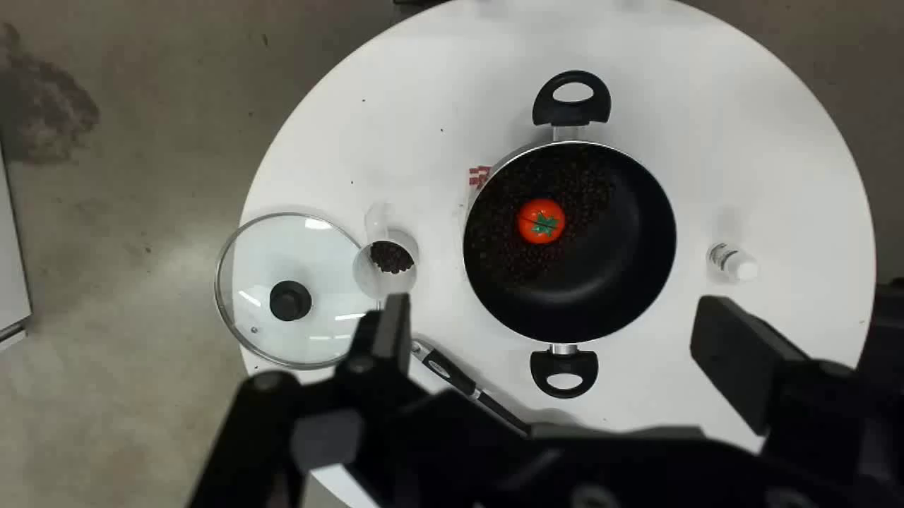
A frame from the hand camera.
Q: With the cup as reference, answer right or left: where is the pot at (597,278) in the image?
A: Right.
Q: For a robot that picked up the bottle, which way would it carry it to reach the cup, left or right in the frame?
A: Left.
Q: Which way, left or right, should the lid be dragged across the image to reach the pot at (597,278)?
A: Right.
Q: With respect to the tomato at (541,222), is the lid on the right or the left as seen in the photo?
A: Left.
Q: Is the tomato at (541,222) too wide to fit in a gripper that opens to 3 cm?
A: Yep.
